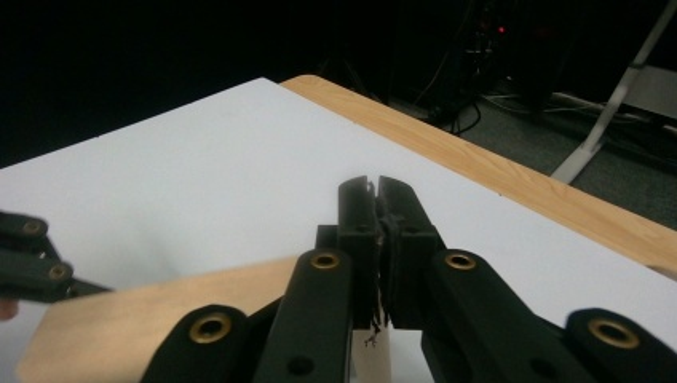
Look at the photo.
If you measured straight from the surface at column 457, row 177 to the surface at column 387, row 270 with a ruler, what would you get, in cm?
around 31.1 cm
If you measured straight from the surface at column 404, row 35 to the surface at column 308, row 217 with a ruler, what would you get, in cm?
around 132.1 cm
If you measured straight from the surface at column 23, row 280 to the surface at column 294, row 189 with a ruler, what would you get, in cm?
around 24.2 cm
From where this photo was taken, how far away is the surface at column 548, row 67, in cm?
around 148.7 cm
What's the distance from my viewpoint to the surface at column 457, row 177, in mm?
around 367 mm
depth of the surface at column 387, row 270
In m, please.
around 0.080 m
